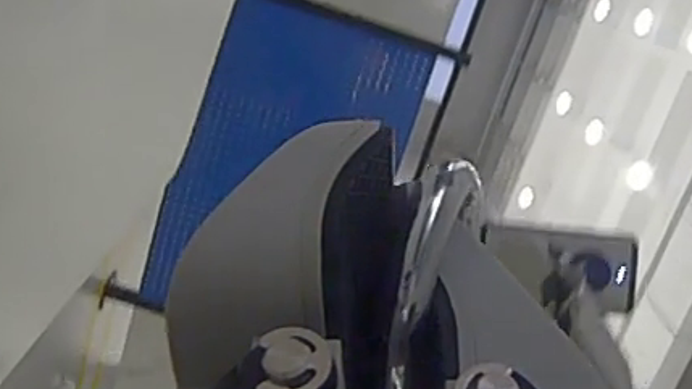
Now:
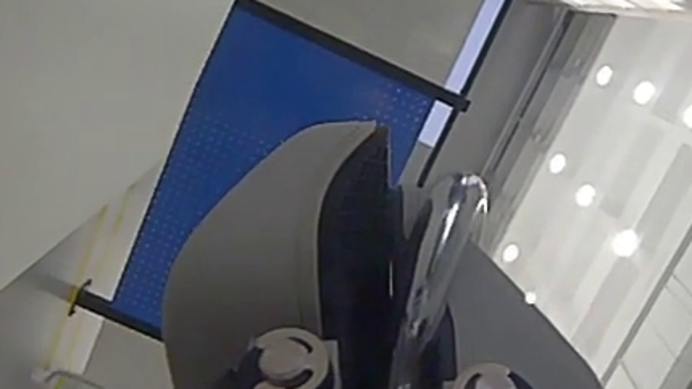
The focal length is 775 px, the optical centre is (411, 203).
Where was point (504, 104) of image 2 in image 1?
[504, 48]
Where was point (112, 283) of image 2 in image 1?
[137, 272]
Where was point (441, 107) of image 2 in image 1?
[443, 62]
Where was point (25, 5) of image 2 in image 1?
[45, 68]
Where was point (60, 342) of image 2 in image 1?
[94, 336]
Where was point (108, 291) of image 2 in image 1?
[135, 281]
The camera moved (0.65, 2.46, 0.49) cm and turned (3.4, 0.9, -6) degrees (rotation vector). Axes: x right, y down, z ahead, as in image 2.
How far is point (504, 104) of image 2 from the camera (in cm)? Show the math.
In image 1: (504, 48)
Lens distortion: small
Without the rotation = (504, 48) rotated by (-3.4, -0.9, 6) degrees = (504, 105)
Parallax in y = 105 − 104 = 1 px, too small to triangulate
Depth ≈ 817.8 cm
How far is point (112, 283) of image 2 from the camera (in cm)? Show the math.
In image 1: (137, 272)
Lens distortion: small
Without the rotation = (137, 272) rotated by (-3.4, -0.9, 6) degrees = (113, 289)
Parallax in y = 289 − 283 = 6 px, too small to triangulate
Depth ≈ 323.0 cm
